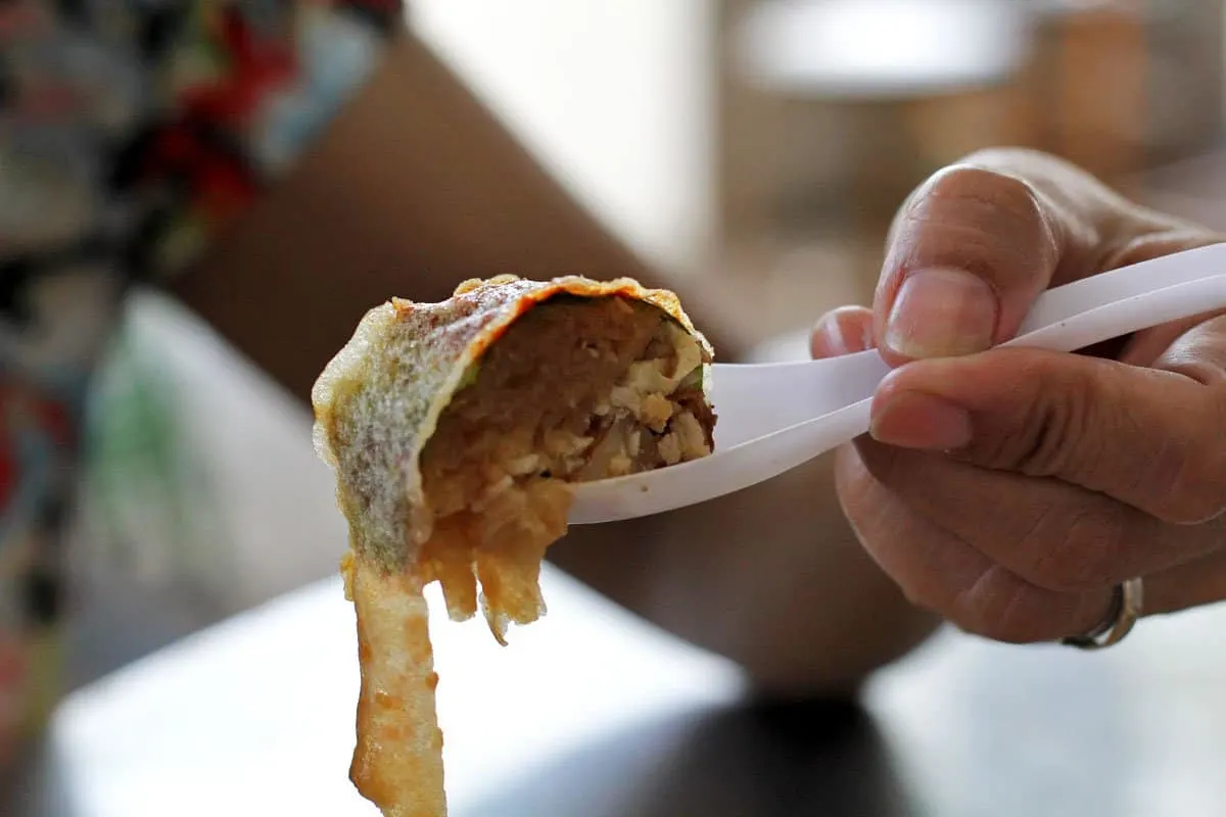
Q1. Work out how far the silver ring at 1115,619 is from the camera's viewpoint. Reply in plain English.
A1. The camera is 27.2 centimeters from the silver ring at 1115,619.

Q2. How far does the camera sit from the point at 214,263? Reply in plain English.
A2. About 32.1 centimeters from the camera.

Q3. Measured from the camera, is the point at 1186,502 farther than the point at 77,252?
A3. no

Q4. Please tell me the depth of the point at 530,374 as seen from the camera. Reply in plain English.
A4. Close to 20.9 centimeters.

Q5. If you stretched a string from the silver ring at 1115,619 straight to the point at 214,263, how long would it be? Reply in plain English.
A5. 15.4 centimeters or so.

